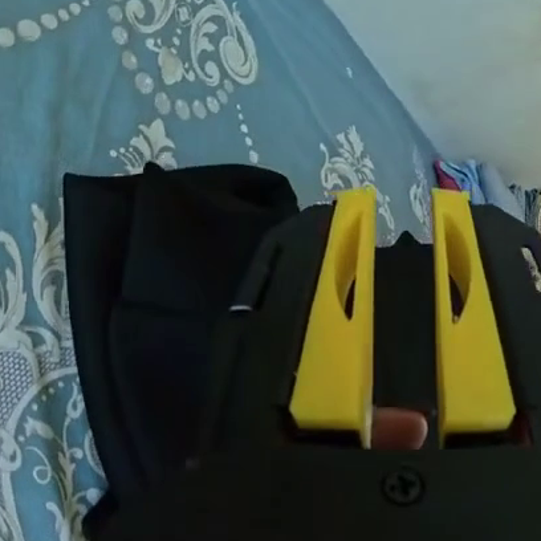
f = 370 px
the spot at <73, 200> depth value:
24.2 cm.
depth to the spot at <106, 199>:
25.5 cm.
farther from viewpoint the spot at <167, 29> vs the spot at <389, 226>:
The spot at <389, 226>.
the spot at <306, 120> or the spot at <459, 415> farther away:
The spot at <306, 120>.
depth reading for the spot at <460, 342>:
6.9 cm.
